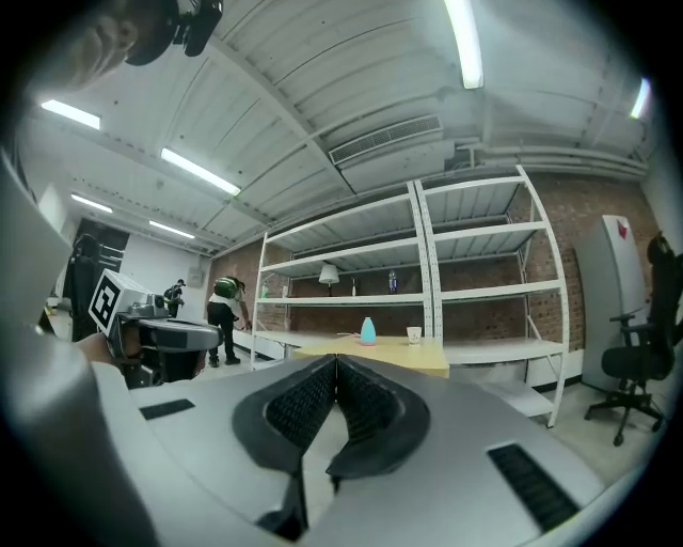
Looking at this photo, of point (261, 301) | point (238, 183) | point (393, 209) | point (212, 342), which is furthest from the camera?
point (238, 183)

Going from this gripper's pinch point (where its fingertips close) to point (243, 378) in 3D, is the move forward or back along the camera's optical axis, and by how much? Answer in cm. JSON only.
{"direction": "back", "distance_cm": 3.9}

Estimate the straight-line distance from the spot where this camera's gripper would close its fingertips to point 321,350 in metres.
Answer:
0.639

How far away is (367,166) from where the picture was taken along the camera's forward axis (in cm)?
167.8

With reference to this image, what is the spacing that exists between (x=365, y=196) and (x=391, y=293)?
1549mm

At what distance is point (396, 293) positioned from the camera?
1239 mm

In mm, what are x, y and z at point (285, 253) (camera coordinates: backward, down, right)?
(-2789, -387, -955)

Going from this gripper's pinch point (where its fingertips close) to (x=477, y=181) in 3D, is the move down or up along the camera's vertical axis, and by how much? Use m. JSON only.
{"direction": "up", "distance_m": 0.794}

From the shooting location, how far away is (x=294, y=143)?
1.632m

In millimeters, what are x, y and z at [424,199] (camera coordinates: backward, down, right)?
(-1139, -612, 685)

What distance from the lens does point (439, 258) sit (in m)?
1.475

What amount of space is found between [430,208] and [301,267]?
1.511 metres

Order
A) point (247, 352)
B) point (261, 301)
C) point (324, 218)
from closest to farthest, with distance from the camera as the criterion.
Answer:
point (324, 218) → point (261, 301) → point (247, 352)

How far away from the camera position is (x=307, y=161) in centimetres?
194.3

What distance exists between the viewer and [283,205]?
289.4 centimetres

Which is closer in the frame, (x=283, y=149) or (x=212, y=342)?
(x=212, y=342)

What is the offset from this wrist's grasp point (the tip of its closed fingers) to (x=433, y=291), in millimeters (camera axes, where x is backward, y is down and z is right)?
(-876, 52, 639)

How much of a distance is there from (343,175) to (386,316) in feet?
6.216

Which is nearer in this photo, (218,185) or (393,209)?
(393,209)

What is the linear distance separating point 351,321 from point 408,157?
2.028 metres

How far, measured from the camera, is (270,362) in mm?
1950

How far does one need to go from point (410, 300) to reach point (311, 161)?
214.3cm

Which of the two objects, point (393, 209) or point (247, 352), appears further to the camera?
point (247, 352)

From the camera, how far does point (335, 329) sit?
200.3 centimetres

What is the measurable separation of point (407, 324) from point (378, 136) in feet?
6.669

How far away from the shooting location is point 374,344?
31.38 inches

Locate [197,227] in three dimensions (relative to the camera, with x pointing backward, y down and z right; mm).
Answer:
(-3333, -1265, -3683)
